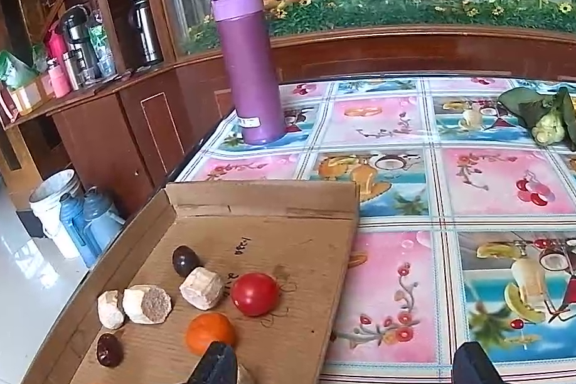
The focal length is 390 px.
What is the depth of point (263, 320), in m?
0.26
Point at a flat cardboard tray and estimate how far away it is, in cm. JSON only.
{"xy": [310, 275], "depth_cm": 29.5}
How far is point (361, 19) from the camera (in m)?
1.17
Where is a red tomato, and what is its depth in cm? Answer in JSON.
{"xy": [255, 293], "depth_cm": 25.4}
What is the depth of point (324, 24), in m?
1.18
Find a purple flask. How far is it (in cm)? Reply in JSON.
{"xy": [250, 59], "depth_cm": 42.4}
